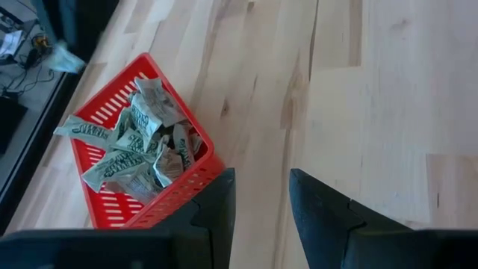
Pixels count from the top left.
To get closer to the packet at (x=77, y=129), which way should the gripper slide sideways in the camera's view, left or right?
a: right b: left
b
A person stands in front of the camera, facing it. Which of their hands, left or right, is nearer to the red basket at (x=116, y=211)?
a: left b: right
b
